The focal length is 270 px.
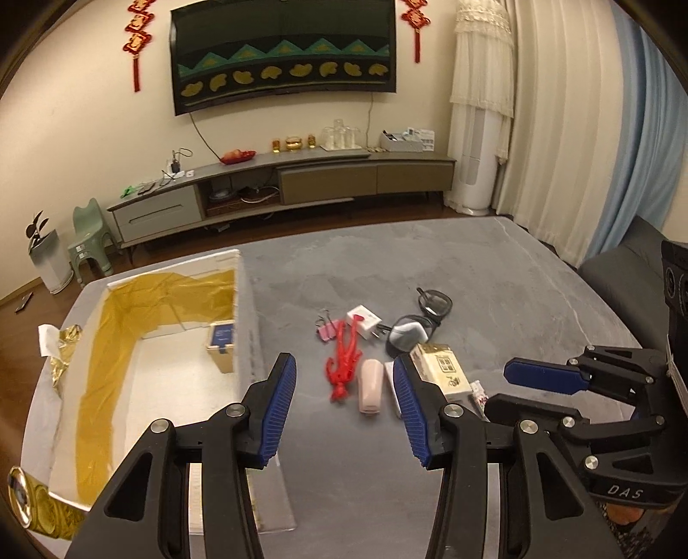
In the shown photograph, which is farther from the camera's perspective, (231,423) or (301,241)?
(301,241)

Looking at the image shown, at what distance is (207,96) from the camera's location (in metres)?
1.09

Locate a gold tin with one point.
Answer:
(26, 499)

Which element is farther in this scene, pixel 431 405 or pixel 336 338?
pixel 336 338

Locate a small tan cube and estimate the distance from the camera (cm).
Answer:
(221, 346), 28.6 cm

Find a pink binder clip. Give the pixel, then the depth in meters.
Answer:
(327, 331), 0.359 meters

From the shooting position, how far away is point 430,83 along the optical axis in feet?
4.76

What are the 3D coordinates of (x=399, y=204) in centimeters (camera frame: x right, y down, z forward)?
(40.3, -62.9, 182.7)

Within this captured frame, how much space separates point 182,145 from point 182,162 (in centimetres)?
12.0

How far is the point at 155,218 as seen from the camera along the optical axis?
4.112ft

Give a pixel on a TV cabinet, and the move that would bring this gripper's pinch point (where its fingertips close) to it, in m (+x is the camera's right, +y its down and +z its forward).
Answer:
(301, 185), offset (-0.243, -0.641, 1.282)

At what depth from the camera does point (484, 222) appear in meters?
0.66

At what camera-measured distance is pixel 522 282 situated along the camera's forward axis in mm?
456

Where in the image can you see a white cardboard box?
(247, 309)

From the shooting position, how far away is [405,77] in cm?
139.9

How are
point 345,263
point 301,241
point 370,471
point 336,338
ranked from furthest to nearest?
point 301,241 → point 345,263 → point 336,338 → point 370,471

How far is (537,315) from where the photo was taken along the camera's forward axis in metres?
0.38

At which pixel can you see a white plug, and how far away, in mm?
(365, 320), 358 mm

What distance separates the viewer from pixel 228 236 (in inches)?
61.20

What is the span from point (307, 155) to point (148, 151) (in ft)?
3.63

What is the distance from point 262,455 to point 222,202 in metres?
1.65

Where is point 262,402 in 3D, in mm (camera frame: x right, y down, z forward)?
(-28, 38, 83)

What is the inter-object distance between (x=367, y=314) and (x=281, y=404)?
0.919 ft
